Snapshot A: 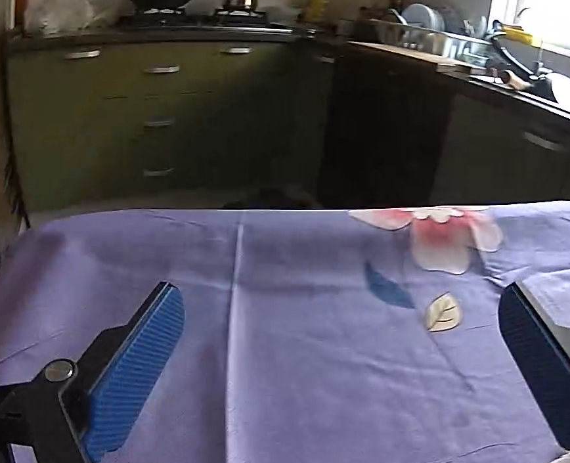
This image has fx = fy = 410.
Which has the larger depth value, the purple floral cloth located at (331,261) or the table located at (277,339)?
the purple floral cloth
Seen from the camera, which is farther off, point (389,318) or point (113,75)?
point (113,75)
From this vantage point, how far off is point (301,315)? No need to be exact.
~12in
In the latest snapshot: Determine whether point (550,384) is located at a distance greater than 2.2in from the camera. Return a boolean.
true
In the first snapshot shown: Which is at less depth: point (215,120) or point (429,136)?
point (429,136)
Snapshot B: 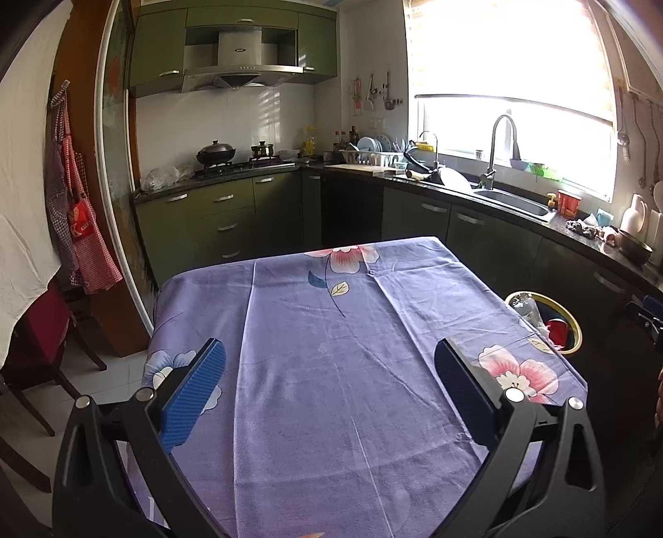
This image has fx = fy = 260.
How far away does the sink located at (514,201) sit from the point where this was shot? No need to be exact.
~39in
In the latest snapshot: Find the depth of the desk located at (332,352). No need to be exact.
~14in
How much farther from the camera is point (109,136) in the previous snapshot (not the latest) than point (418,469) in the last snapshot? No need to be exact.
53in
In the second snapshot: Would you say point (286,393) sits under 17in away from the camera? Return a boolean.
true
